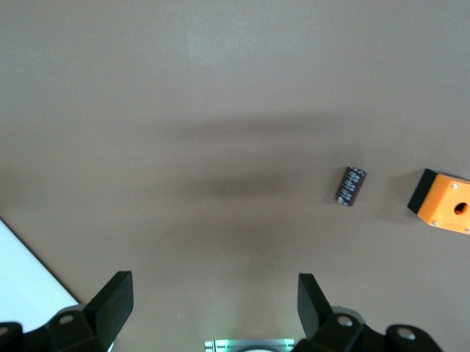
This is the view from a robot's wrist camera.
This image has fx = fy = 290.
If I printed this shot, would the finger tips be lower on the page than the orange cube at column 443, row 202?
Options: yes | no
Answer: yes
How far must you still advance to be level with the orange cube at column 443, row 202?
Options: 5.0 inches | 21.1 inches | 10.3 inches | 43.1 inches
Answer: 10.3 inches
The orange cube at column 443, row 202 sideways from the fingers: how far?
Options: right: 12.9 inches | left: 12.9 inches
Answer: right: 12.9 inches
